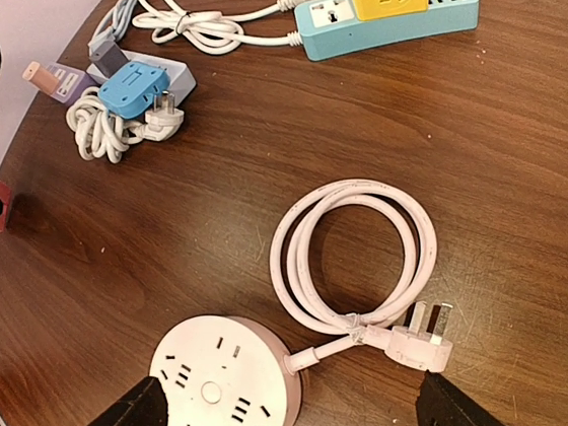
Q1. Which is the more faraway one, the surface at column 154, row 243 or the round pink socket at pixel column 224, row 392?
A1. surface at column 154, row 243

Q2. what is distance of the surface at column 397, row 184 to the camera
I need it in cm. Leave out the unit.
A2. 22.5

Q3. Tell me the distance between the surface at column 489, row 96 and the round pink socket at pixel column 224, row 392. I need it in cm. Leave out the unit.
A3. 27.7

Q4. which is deeper the surface at column 320, row 34 or the surface at column 468, row 417
A4. surface at column 320, row 34

